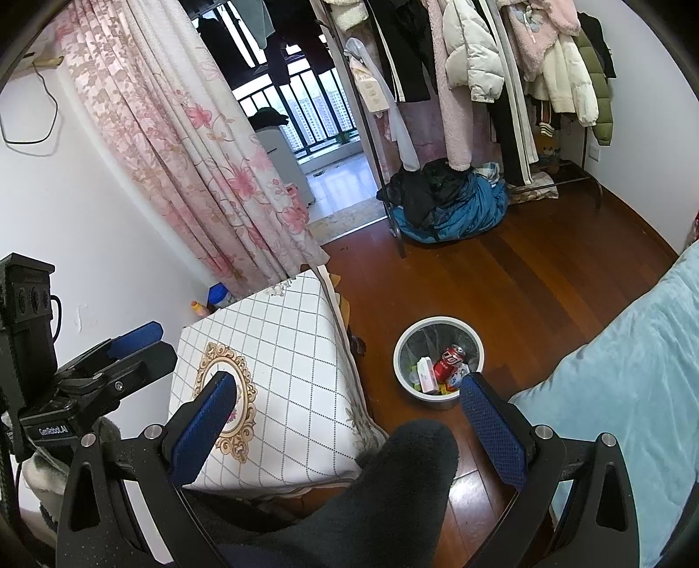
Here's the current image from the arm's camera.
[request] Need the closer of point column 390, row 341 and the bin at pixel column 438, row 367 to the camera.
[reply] the bin at pixel column 438, row 367
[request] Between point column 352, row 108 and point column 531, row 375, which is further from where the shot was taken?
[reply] point column 352, row 108
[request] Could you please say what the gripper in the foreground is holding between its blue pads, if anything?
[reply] Nothing, it is empty
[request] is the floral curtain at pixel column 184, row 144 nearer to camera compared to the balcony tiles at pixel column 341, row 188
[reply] yes
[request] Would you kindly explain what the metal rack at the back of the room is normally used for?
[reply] It is normally used for hanging clothes.
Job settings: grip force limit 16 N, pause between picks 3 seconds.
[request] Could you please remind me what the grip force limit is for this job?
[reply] The grip force limit is 16 N.
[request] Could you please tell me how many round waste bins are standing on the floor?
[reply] Just one
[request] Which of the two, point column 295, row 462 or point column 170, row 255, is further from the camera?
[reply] point column 170, row 255
